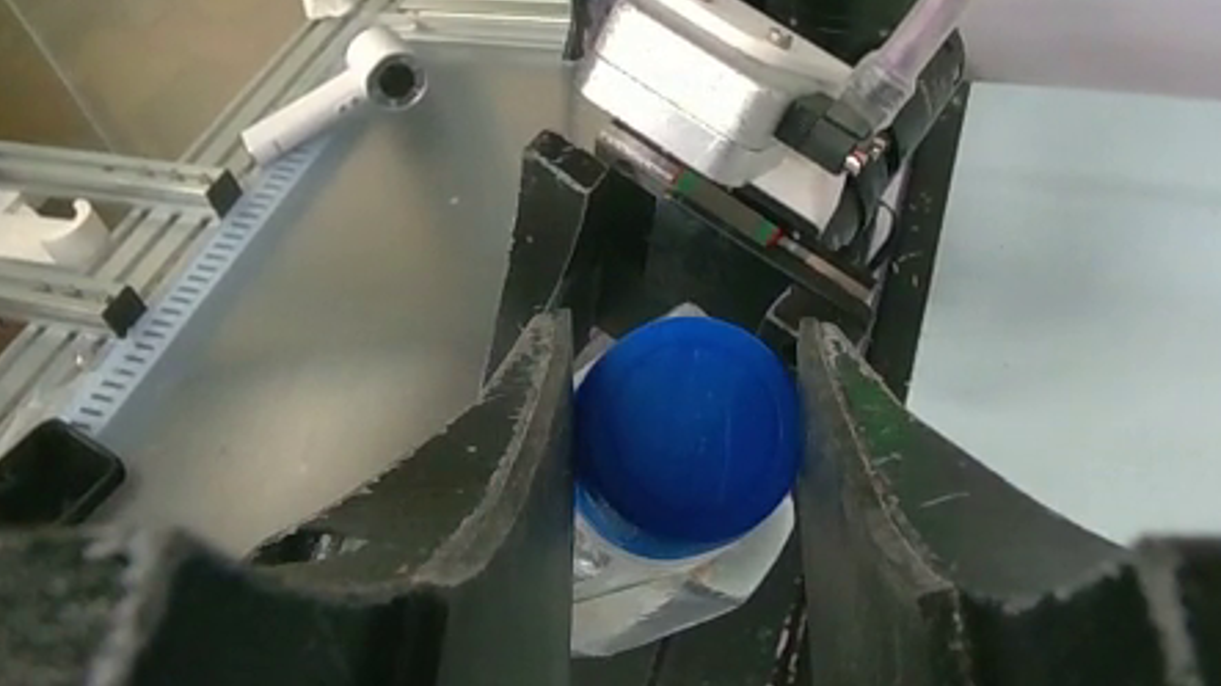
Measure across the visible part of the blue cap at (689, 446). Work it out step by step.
True span ≈ 2.7 cm
Edge pixels: (689, 318), (689, 546)
Apparent span = 546 − 318 = 228 px
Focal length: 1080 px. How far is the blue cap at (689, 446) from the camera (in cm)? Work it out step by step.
Distance = focal length × true span ÷ apparent span = 1080 × 2.7 ÷ 228 = 12.8 cm
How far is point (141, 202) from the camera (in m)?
0.860
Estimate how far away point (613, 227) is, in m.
0.287
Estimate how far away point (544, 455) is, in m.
0.097
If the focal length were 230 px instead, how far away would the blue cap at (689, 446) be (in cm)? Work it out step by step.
Distance = focal length × true span ÷ apparent span = 230 × 2.7 ÷ 228 = 2.7 cm
